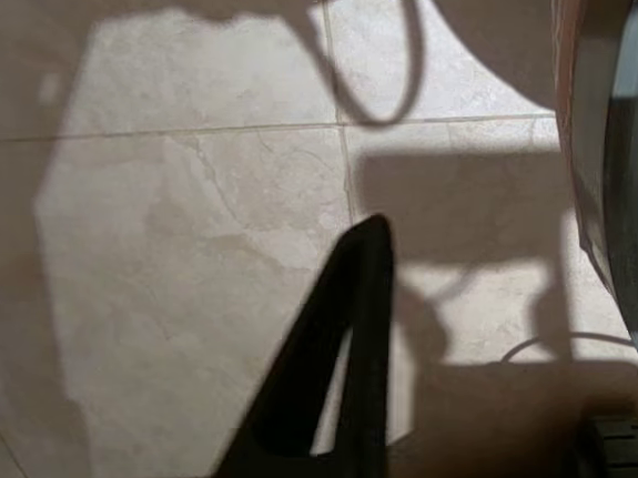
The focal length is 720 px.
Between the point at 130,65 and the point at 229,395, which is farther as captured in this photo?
the point at 229,395

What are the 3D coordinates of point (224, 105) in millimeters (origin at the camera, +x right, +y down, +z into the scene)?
(-55, -81, 464)

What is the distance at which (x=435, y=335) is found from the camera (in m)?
0.55

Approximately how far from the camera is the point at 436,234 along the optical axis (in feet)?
1.64

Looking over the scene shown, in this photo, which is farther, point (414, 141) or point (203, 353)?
point (203, 353)

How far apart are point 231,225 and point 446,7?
0.20 m

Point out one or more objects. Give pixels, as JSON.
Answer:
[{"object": "grey rim ring", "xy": [604, 194]}]

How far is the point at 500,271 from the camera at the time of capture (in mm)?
514

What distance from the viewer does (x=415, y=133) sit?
1.512ft

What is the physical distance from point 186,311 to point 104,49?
19.5cm

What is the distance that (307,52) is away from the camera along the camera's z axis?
441 mm

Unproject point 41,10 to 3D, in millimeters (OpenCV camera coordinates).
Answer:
(-150, -127, 444)

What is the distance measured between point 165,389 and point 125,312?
0.268 ft

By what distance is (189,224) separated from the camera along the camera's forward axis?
514 millimetres

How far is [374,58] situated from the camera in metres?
0.44

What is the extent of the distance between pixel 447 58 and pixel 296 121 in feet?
0.33

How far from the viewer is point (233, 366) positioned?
586 mm
